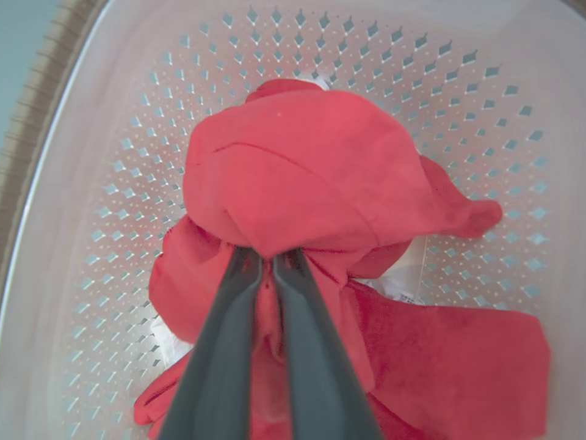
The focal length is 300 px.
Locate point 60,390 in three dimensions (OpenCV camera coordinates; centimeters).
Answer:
(-11.9, 8.8, 14.4)

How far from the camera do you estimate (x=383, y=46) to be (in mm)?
162

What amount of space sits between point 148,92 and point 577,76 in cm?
19.6

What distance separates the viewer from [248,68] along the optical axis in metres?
0.20

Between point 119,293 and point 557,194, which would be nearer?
point 557,194

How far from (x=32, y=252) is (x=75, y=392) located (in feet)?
0.29

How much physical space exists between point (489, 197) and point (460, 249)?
0.122ft

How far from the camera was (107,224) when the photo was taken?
15.8cm

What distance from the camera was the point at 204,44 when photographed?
16.4 cm

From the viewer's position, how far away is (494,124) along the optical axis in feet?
0.52

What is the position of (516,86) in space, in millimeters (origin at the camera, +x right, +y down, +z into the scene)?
(105, -63, 140)

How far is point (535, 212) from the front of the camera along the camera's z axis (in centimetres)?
14.2

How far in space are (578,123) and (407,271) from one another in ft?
0.45

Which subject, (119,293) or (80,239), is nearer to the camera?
(80,239)

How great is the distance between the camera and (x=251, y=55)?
0.604ft

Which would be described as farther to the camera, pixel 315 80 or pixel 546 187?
pixel 315 80

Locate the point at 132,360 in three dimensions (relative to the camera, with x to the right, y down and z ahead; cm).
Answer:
(-11.1, 9.7, 20.1)

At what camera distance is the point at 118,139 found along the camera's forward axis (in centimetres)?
14.7

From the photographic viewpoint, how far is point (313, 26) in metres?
0.16

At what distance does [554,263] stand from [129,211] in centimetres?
21.4

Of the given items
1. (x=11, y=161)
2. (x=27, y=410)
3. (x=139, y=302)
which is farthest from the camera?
(x=139, y=302)

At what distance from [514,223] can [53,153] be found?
217 mm

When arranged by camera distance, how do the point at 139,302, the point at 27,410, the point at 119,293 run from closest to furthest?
the point at 27,410, the point at 119,293, the point at 139,302
